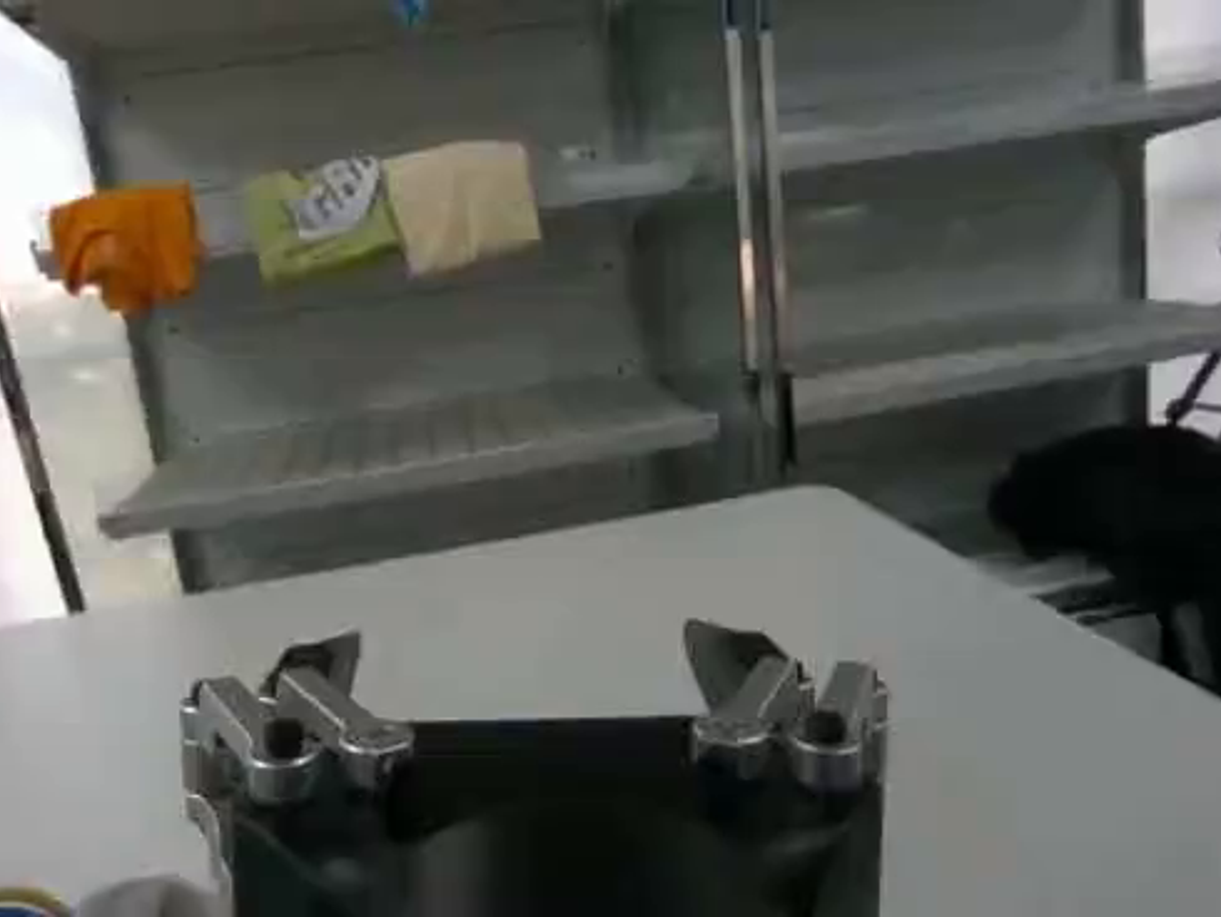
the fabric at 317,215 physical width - 17.8 centimeters
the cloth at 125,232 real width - 18.7 centimeters
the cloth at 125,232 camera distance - 107.0 centimeters
